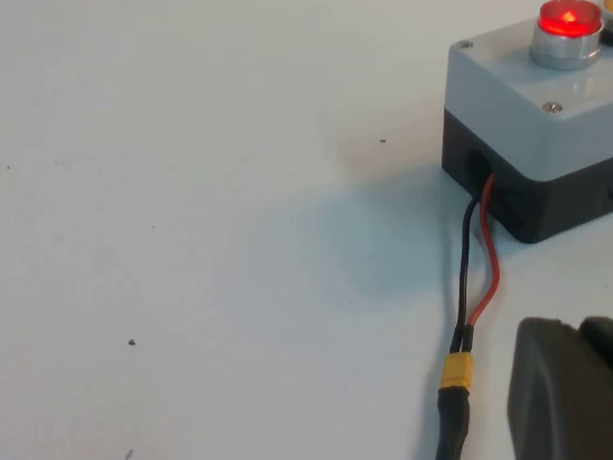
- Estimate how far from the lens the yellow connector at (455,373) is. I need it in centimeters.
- 24.4 centimeters
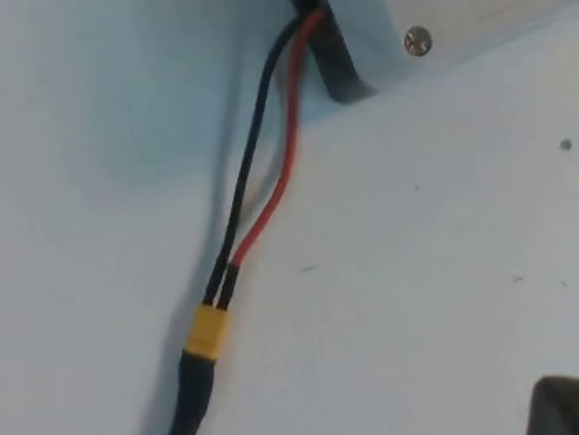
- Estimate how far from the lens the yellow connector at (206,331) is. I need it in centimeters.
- 30.9 centimeters
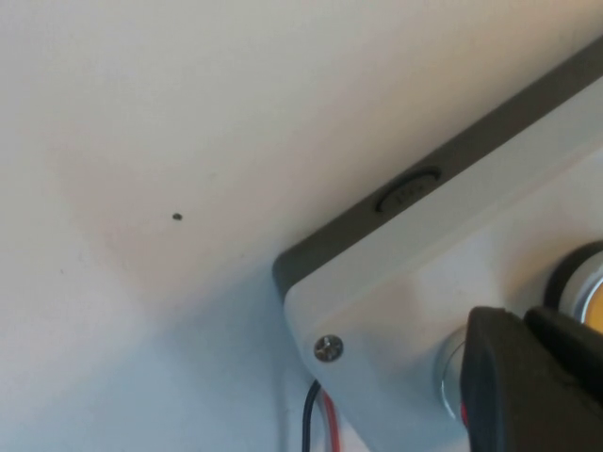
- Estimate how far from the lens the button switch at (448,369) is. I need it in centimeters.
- 14.3 centimeters
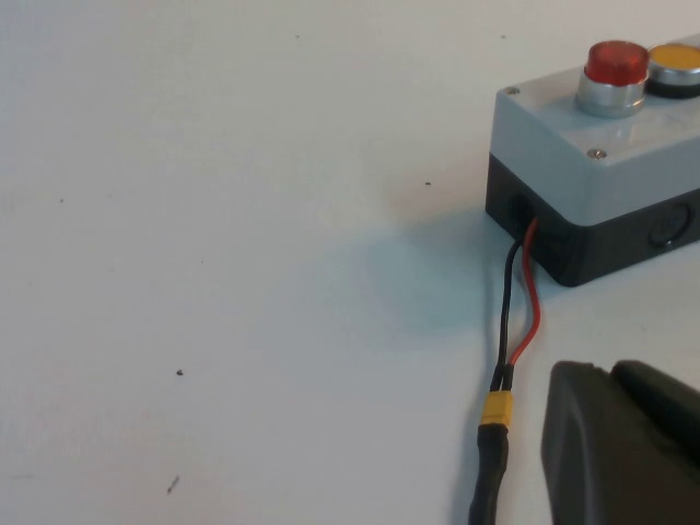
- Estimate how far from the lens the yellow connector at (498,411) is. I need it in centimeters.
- 24.3 centimeters
